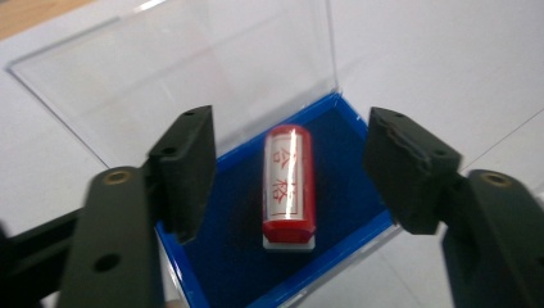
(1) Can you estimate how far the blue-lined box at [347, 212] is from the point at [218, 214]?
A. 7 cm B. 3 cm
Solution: A.
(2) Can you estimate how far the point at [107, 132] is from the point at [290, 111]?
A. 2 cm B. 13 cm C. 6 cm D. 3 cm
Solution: B.
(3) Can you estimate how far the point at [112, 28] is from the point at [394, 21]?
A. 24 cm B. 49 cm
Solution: A.
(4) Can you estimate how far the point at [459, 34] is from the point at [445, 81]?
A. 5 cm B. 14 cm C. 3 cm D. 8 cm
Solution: A.
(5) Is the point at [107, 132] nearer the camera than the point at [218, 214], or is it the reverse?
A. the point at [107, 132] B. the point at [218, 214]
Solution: B.
